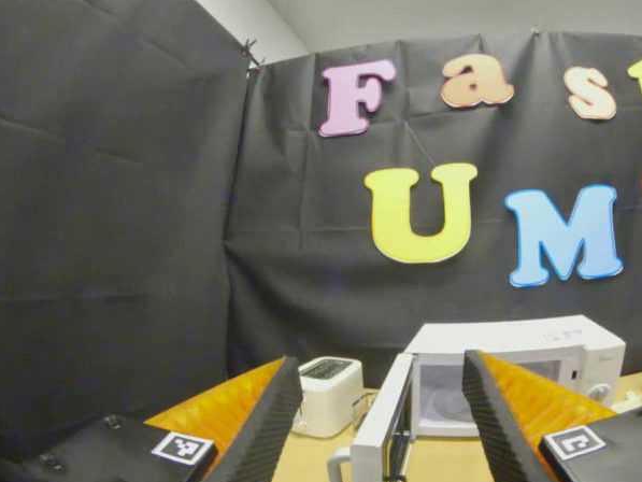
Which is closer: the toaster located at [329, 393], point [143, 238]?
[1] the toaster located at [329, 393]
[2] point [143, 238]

[1]

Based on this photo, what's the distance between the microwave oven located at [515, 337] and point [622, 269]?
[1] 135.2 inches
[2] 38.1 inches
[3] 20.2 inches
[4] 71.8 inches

[3]

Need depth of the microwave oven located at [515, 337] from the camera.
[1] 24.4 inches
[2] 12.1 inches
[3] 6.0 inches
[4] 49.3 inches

[1]

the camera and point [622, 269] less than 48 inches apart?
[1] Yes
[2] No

[1]

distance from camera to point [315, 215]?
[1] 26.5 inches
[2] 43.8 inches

[2]

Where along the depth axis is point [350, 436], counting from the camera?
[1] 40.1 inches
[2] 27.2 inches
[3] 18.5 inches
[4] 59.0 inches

[2]

